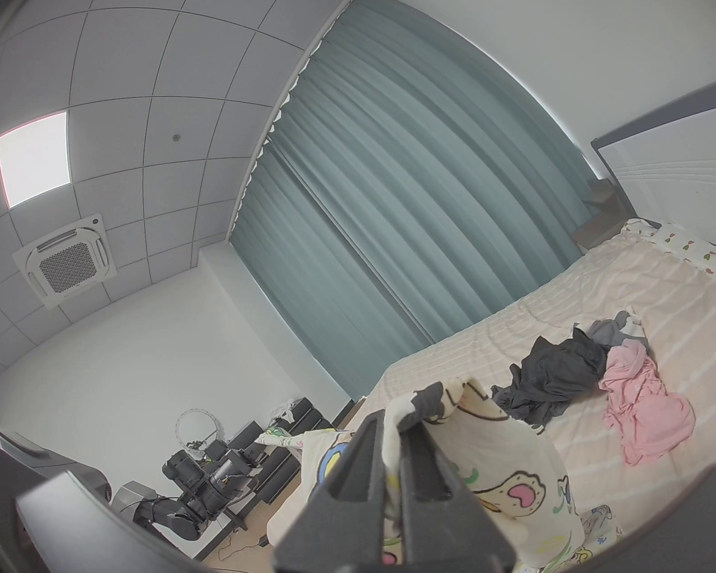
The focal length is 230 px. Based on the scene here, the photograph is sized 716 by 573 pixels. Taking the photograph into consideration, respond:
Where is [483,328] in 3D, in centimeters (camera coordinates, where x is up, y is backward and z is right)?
(-24.3, -119.7, 71.2)

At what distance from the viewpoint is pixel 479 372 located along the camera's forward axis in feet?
2.879

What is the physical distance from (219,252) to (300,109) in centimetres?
219.3

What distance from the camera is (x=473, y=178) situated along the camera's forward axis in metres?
1.299

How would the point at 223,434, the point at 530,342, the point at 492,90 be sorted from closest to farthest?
the point at 530,342, the point at 492,90, the point at 223,434

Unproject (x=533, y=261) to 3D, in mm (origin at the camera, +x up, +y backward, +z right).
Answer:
(173, -1259, 1145)

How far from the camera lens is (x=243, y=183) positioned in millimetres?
2533

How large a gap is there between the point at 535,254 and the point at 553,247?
5.22 inches

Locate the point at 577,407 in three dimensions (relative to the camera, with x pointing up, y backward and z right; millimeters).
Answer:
(-306, -385, 542)

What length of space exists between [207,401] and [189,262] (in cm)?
187.1

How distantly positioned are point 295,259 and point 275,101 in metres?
1.621

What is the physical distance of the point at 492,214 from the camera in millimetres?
1318

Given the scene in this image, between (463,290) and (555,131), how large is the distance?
124.3cm

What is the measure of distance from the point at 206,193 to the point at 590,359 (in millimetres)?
3120

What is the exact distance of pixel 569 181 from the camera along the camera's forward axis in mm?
998

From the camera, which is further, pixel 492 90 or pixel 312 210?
pixel 312 210

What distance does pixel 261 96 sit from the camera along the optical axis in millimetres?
1677

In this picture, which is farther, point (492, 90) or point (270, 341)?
point (270, 341)

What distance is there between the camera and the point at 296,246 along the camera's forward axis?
2421 mm

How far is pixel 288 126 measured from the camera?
6.334ft

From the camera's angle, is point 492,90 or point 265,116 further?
point 265,116

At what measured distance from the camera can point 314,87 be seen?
64.53 inches

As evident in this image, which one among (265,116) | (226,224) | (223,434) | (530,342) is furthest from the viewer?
(226,224)
